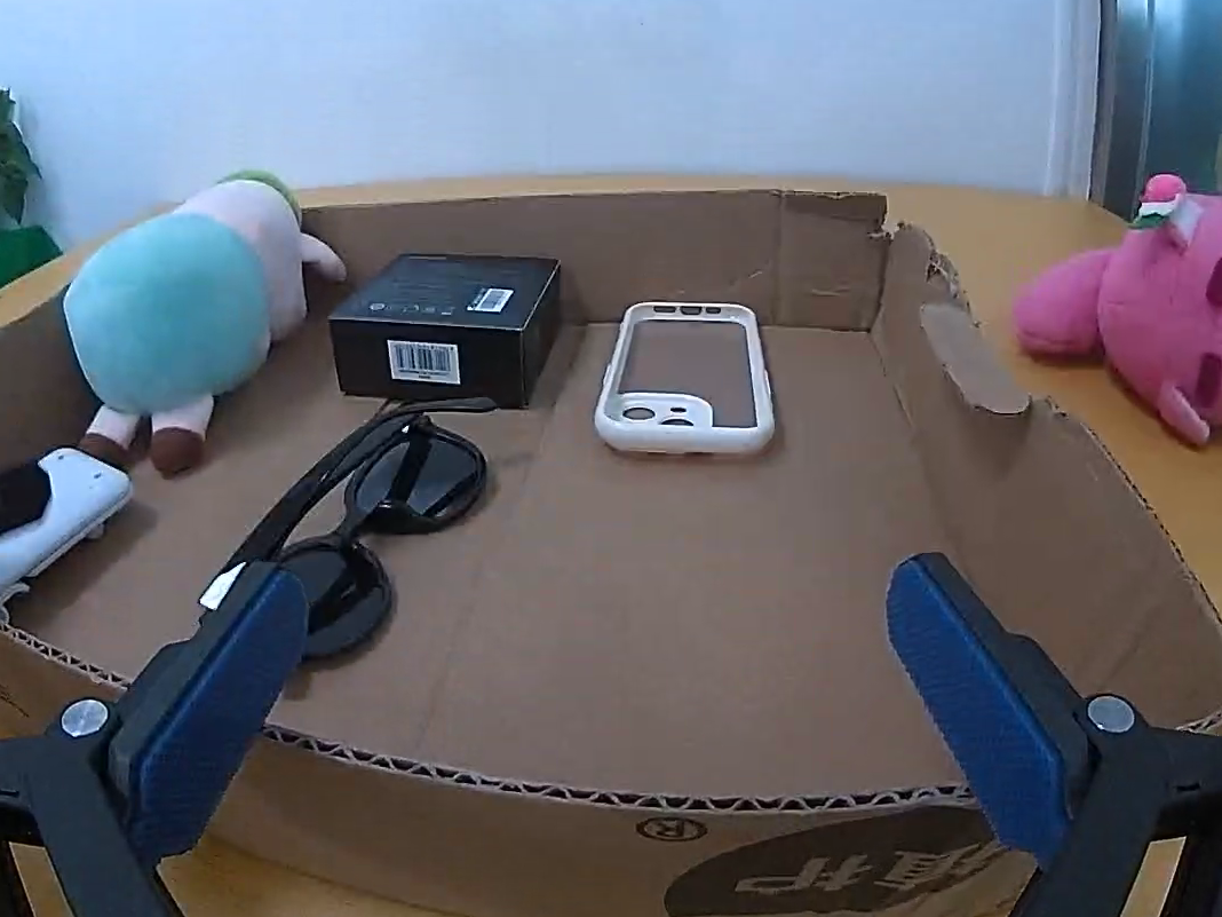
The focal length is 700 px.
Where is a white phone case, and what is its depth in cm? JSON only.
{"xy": [685, 384], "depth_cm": 32.1}
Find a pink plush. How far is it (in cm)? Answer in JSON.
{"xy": [1187, 331], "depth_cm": 24.5}
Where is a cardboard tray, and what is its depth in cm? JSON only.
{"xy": [1050, 480], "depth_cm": 16.1}
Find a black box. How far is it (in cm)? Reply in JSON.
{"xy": [450, 324], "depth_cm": 30.9}
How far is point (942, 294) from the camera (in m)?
0.263
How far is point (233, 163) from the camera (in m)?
0.872
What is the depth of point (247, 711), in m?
0.080
